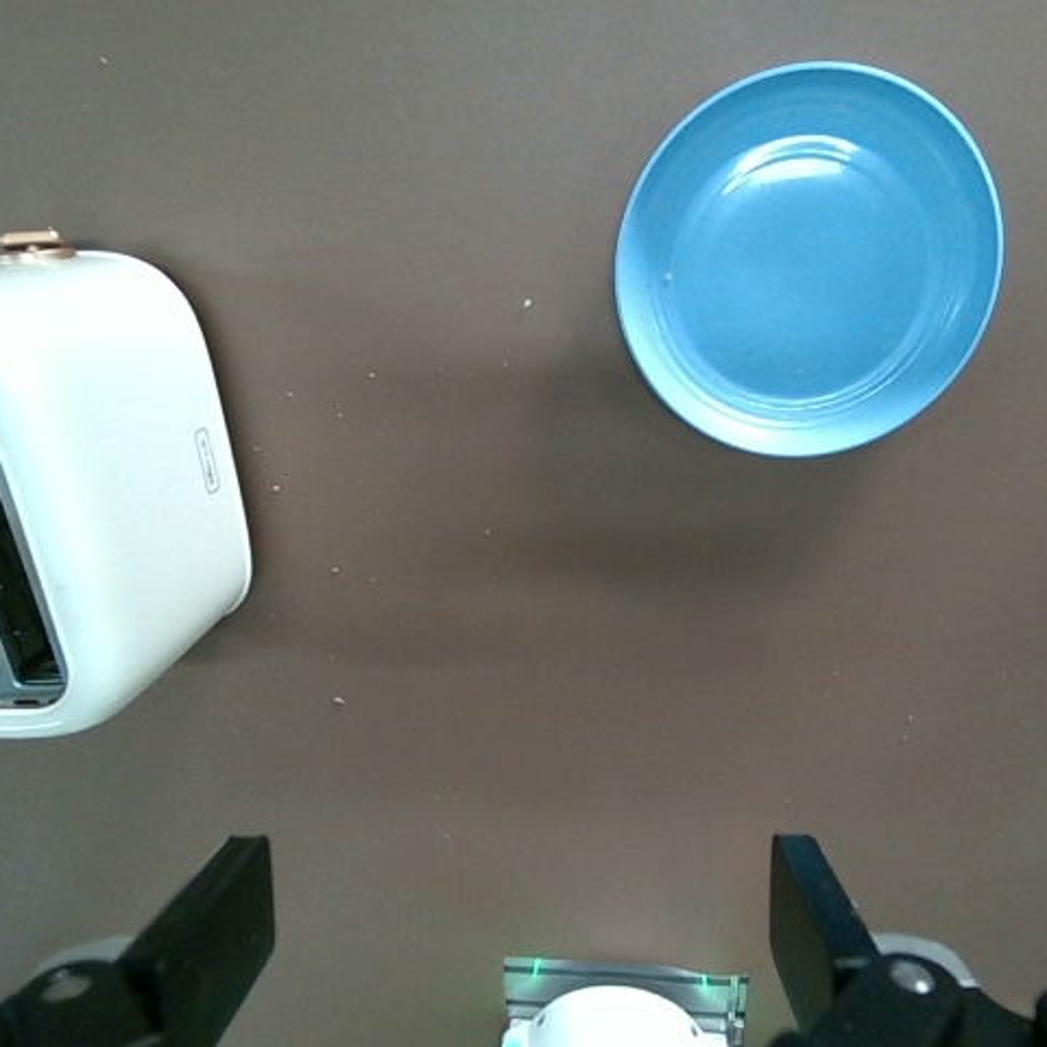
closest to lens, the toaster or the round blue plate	the toaster
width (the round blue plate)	19.5 centimetres
